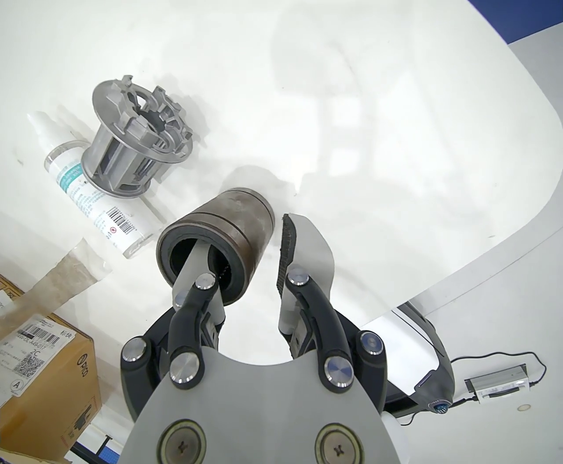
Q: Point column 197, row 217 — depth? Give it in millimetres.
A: 107 mm
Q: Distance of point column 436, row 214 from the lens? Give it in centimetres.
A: 13.1 cm
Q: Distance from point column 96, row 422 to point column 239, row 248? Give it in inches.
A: 29.2 in
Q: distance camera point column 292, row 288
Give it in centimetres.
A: 8.3 cm
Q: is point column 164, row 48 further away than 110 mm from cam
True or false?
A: true
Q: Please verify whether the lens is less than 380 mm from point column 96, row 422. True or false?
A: false
